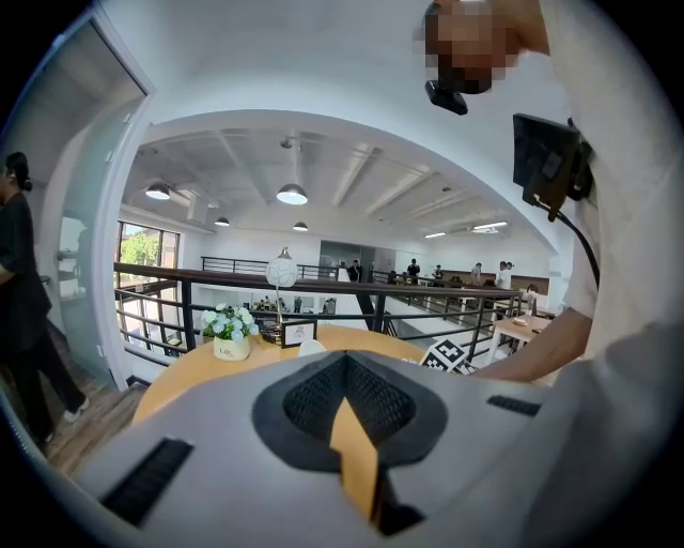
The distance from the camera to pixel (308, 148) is 2.8 meters.
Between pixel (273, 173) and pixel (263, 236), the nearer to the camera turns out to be pixel (273, 173).
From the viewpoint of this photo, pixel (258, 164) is 3.3 meters away.
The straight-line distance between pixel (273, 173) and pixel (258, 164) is 0.5 meters.
